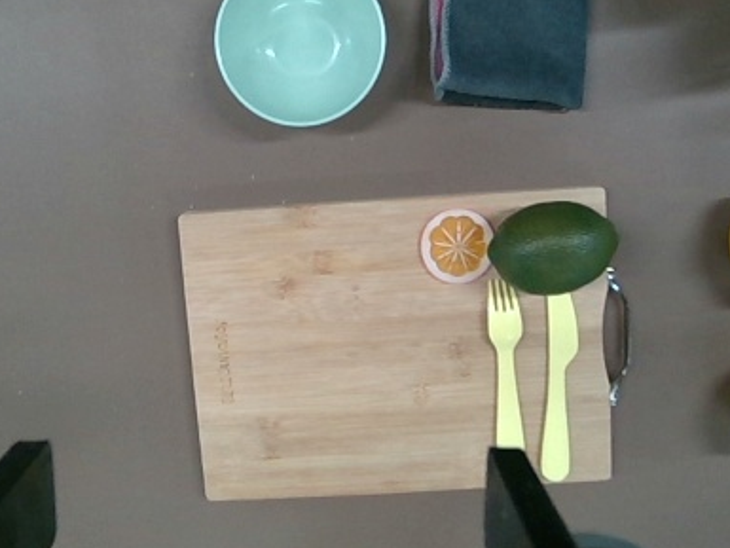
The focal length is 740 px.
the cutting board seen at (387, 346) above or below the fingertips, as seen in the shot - above
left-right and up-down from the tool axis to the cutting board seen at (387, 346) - right 6.4 cm / down 10.5 cm
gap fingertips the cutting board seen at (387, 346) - 42.2 cm
